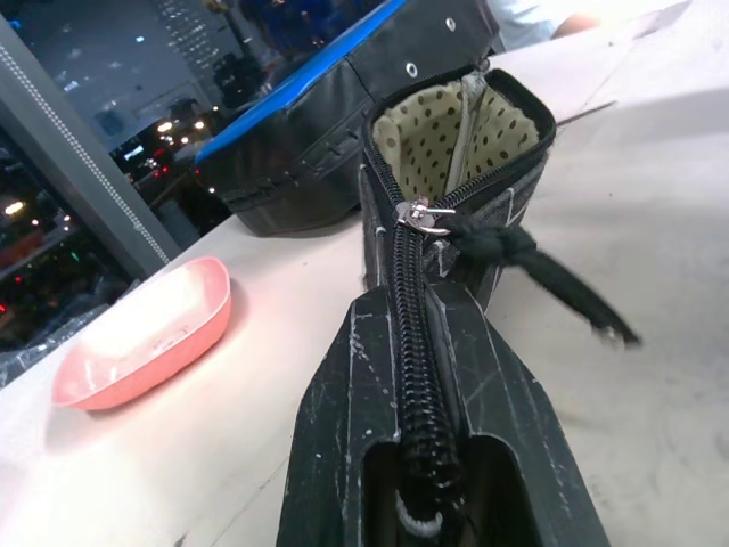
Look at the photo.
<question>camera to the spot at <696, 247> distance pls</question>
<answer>About 209 mm</answer>
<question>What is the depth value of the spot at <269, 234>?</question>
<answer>About 523 mm</answer>
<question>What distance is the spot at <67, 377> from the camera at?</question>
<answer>About 359 mm</answer>
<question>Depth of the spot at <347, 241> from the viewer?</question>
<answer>About 410 mm</answer>
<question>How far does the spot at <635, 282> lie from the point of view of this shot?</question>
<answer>About 210 mm</answer>
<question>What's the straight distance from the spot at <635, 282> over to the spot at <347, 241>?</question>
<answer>About 248 mm</answer>
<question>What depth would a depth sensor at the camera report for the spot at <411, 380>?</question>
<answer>About 66 mm</answer>
